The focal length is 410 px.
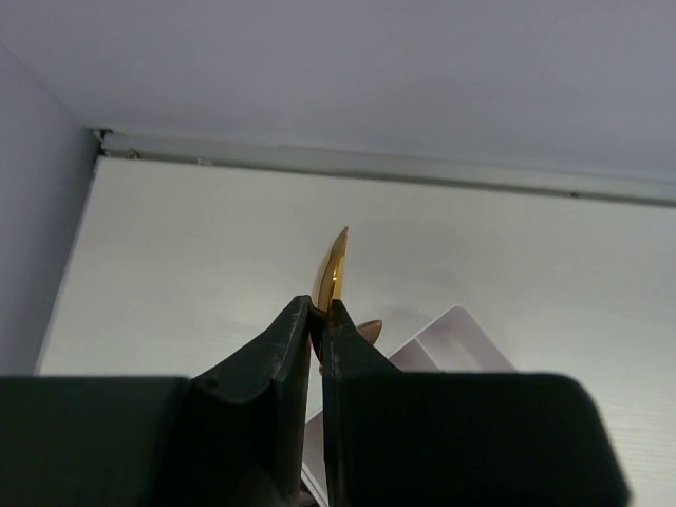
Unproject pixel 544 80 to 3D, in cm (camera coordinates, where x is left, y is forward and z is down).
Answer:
(-15.7, 30.5, -13.4)

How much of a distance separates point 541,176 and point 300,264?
254 mm

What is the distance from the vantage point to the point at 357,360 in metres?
0.087

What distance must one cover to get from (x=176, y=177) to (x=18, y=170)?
137mm

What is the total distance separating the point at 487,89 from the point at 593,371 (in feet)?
0.831

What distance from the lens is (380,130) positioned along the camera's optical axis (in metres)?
0.386

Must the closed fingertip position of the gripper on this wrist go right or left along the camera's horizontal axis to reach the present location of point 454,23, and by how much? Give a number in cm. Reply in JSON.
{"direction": "right", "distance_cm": 8.4}

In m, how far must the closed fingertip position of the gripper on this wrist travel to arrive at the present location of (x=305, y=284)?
0.232

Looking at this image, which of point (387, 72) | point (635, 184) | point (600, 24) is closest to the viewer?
point (600, 24)

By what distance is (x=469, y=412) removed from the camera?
0.031 m

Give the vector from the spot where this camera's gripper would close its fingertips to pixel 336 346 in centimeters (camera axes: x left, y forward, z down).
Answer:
(-0.6, -5.7, 0.3)

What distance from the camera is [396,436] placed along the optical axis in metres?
0.033

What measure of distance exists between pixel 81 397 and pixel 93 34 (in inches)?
14.54

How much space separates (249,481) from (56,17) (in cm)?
36.7

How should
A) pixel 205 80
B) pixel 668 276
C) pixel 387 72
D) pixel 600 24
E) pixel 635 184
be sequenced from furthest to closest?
pixel 635 184, pixel 668 276, pixel 205 80, pixel 387 72, pixel 600 24

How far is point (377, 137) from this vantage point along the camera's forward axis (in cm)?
39.8

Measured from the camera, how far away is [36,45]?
329mm

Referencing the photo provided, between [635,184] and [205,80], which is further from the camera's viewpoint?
[635,184]

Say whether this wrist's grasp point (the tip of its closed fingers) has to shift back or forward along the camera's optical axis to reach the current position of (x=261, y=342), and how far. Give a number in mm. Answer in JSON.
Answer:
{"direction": "back", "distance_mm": 51}

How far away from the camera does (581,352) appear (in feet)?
1.169

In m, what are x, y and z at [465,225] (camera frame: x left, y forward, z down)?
(-0.125, 0.393, -0.033)

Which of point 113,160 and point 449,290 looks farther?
point 113,160

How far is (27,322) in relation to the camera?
15.25 inches

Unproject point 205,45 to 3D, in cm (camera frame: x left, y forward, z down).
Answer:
(9.7, 30.9, -16.1)

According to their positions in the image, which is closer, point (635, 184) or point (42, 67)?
point (42, 67)

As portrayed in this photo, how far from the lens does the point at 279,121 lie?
39.1 centimetres

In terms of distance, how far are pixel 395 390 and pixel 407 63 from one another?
0.316m
